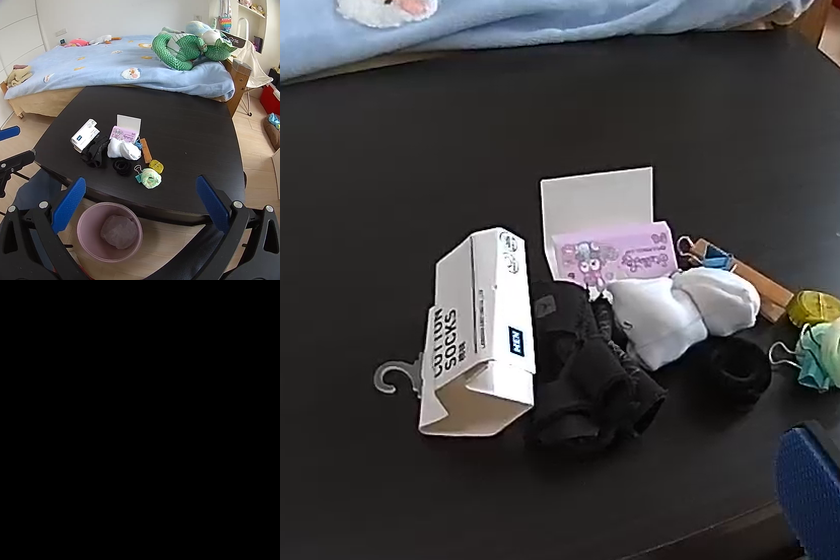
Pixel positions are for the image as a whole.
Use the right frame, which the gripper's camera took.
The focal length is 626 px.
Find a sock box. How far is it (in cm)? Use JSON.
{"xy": [481, 330], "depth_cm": 23.1}
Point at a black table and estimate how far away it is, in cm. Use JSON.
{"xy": [309, 183], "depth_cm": 37.4}
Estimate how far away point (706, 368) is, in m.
0.272
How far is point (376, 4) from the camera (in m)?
0.468
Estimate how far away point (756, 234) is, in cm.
35.1
